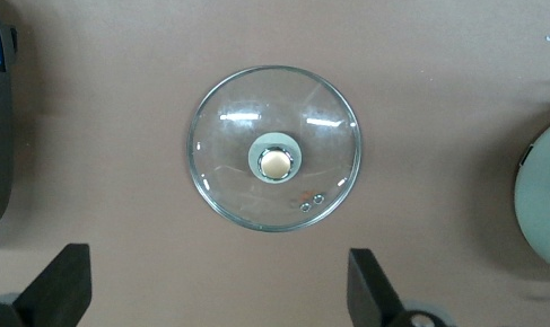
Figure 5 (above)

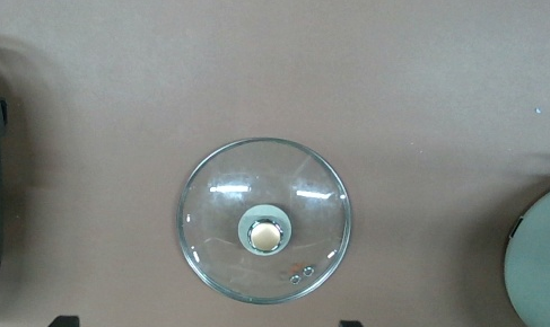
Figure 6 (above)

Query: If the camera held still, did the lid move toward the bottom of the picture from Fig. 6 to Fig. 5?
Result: No
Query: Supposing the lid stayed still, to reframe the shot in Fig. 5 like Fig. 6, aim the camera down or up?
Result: Up
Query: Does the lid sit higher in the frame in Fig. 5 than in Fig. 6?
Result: Yes
